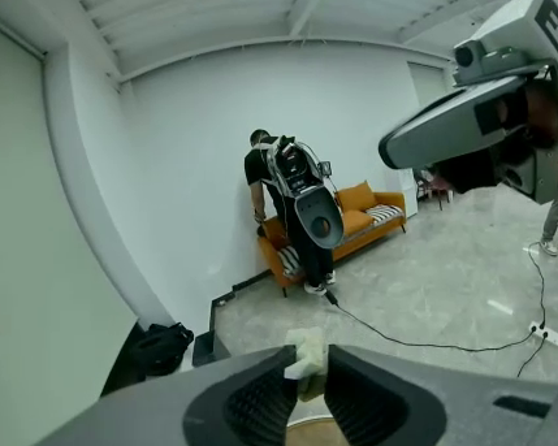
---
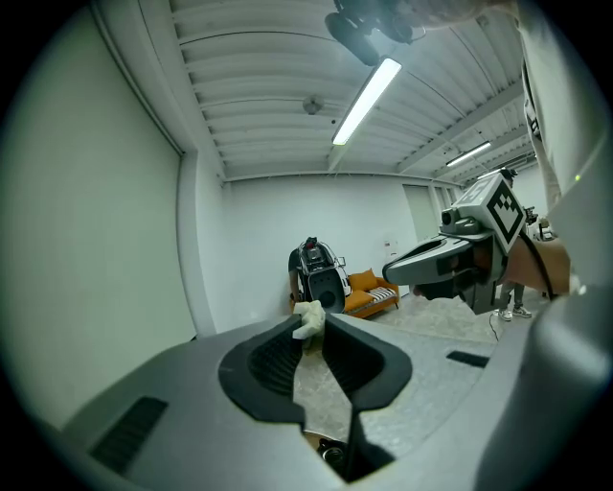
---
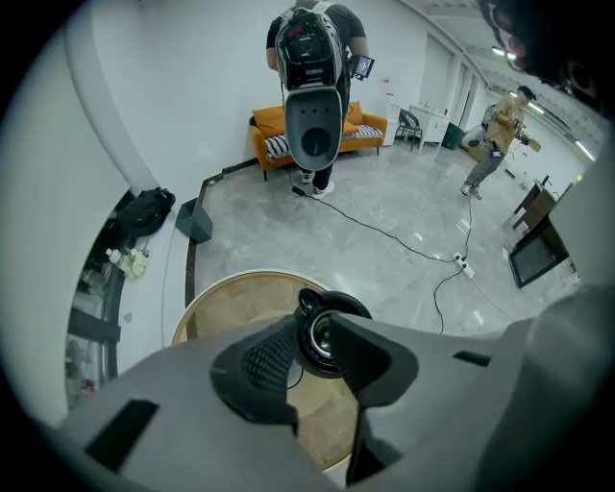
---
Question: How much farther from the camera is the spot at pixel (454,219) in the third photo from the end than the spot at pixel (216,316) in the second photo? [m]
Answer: 0.8 m

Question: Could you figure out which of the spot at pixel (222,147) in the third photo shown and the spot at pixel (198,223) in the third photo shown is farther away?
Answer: the spot at pixel (222,147) in the third photo shown

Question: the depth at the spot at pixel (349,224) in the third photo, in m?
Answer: approx. 1.1 m

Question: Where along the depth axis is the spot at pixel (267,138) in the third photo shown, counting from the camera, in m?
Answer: approx. 1.5 m

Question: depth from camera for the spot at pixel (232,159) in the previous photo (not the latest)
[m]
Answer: approx. 2.0 m

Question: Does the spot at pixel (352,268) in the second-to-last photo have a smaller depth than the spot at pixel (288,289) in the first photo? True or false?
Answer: false

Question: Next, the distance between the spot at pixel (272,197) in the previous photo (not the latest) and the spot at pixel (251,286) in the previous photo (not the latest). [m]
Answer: approx. 1.6 m

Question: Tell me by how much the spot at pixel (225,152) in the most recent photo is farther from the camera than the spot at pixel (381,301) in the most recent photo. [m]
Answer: approx. 0.8 m

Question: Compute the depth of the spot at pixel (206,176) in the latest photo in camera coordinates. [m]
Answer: approx. 1.7 m

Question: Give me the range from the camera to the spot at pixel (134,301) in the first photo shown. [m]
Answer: approx. 1.1 m

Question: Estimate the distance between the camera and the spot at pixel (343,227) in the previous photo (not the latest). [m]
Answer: approx. 2.7 m

